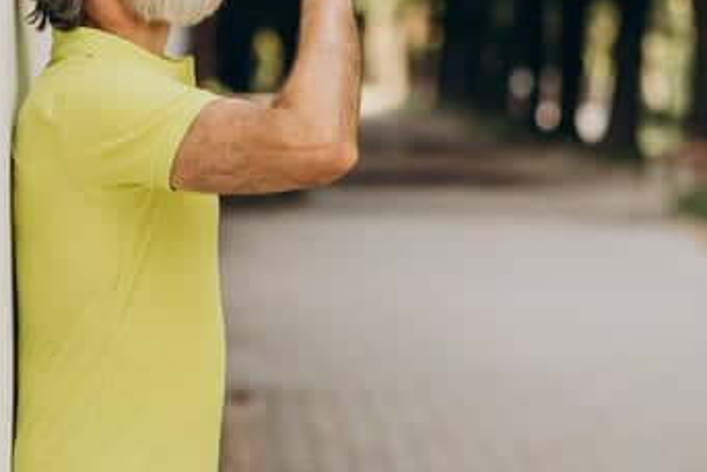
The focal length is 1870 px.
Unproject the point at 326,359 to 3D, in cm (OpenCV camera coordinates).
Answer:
(-16, 73, 1110)

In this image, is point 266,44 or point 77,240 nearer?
point 77,240

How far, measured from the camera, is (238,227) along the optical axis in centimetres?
1915

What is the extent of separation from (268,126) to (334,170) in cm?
11

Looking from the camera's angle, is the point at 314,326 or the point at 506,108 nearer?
the point at 314,326

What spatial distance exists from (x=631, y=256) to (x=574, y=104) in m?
19.6

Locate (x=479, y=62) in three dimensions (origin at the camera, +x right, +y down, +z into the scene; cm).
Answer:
(345, -476, 5159)

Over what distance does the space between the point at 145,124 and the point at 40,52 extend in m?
1.07

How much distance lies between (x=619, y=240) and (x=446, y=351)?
775 cm

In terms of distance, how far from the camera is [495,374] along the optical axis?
35.0 ft

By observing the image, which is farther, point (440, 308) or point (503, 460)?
point (440, 308)

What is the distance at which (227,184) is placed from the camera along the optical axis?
8.27ft

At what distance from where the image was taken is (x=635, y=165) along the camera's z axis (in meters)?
30.5

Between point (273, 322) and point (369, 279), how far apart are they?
8.40 ft

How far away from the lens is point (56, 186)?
8.90 ft

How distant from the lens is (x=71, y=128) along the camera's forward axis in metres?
2.64

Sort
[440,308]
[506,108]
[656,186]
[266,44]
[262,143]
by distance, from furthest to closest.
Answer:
[266,44] → [506,108] → [656,186] → [440,308] → [262,143]

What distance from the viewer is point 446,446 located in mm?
8688

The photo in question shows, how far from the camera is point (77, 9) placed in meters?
2.92

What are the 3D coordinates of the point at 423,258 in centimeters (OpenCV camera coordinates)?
(62, 20, 1662)

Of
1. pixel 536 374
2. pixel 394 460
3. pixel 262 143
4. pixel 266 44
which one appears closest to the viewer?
pixel 262 143

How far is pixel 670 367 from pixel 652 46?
51.3m

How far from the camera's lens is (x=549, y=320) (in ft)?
42.1
